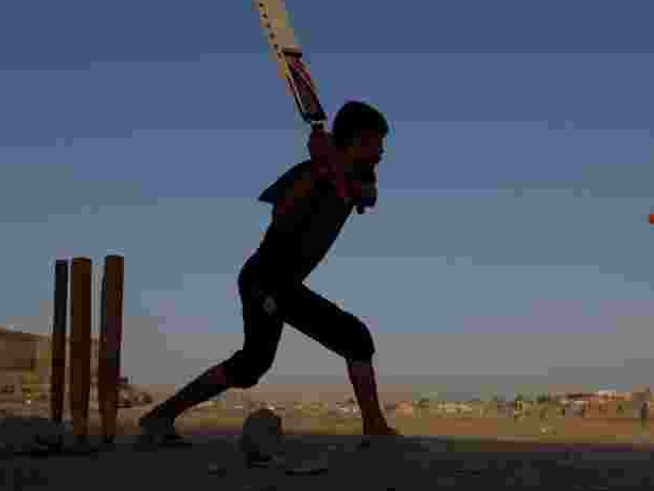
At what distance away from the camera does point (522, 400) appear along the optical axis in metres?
50.4

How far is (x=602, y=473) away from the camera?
20.3 feet

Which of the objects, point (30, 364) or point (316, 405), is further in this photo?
point (316, 405)

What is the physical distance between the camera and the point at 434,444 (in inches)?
348

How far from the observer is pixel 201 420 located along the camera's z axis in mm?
19764

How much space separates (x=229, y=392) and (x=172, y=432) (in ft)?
161

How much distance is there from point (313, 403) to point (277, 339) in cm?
4634

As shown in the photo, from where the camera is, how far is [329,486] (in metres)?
5.13

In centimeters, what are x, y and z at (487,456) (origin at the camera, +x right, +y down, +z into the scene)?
(97, 129, 720)

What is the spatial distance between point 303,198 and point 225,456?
4.99ft

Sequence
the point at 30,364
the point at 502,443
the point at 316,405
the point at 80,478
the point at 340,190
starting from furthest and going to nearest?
the point at 316,405, the point at 30,364, the point at 502,443, the point at 340,190, the point at 80,478

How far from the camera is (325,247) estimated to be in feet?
22.1

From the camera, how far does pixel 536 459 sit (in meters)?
7.08

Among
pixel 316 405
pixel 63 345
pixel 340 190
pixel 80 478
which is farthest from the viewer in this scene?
pixel 316 405

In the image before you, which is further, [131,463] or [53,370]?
[53,370]

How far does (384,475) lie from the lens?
5.52m

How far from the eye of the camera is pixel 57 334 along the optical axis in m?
8.14

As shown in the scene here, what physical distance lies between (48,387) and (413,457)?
25.6 m

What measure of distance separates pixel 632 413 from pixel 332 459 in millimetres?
35514

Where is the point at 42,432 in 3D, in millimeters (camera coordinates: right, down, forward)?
(-1747, 1149, 7085)

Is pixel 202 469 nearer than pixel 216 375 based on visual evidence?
Yes

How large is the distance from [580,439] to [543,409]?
27086mm

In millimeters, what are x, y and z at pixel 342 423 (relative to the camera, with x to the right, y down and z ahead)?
(295, 3374, 22155)
